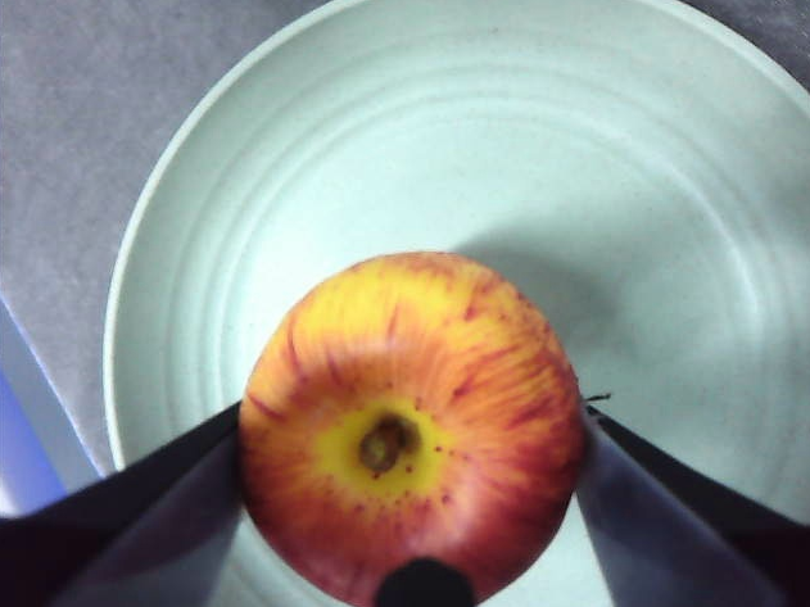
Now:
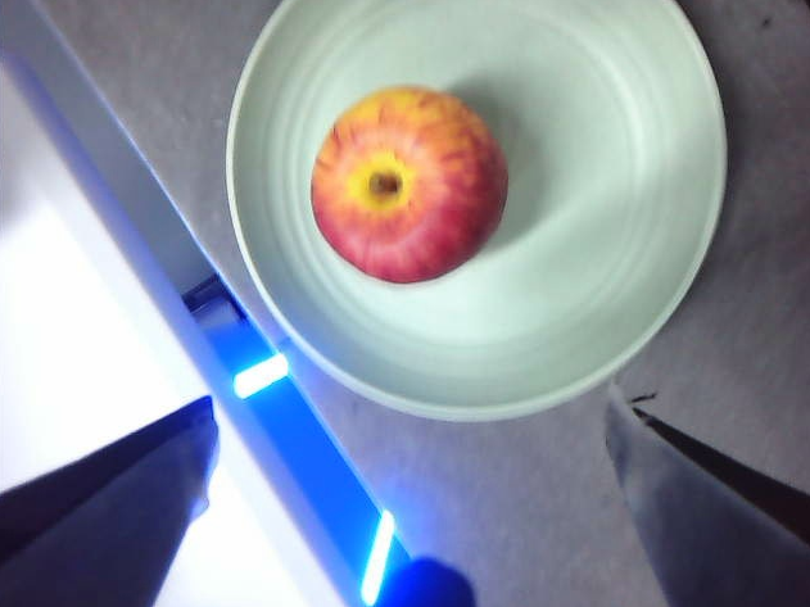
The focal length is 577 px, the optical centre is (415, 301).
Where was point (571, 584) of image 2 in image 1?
out of view
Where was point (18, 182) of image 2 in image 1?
out of view
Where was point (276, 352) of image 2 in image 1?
out of view
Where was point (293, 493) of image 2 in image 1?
out of view
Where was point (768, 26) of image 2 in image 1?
out of view
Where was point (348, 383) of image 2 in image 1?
out of view
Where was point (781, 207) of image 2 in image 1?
out of view
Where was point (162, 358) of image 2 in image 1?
out of view
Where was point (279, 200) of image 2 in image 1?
[192, 396]
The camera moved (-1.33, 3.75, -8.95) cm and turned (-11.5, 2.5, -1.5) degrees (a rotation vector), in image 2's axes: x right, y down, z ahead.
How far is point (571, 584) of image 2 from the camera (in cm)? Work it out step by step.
Match in image 1: out of view, so can't triangulate
Depth by eye ~ 28.4 cm
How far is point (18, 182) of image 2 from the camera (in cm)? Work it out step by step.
Match in image 1: out of view, so can't triangulate
Depth by eye ~ 30.3 cm
